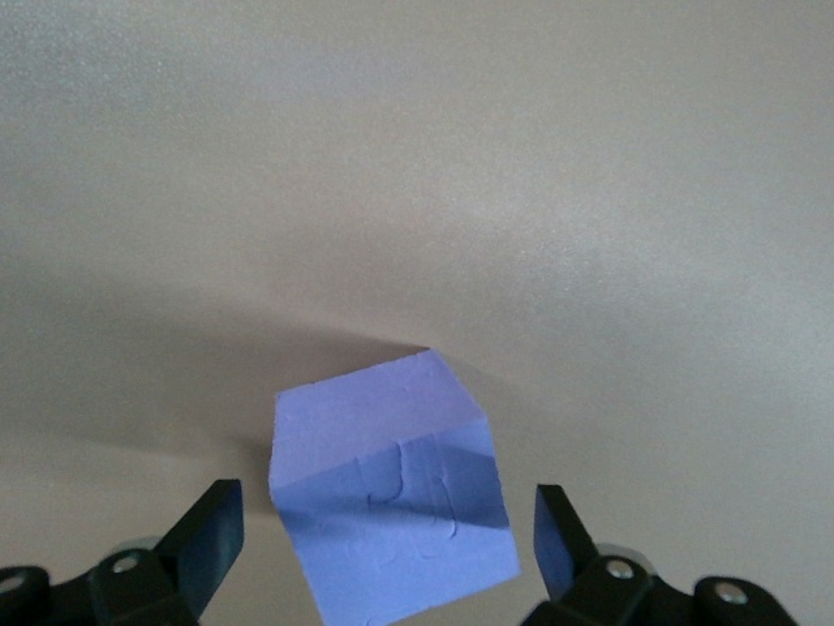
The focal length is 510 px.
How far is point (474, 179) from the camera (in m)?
0.177
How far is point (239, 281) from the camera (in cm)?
16.9
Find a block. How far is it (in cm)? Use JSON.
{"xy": [386, 485], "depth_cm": 13.6}
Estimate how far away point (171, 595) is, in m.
0.089
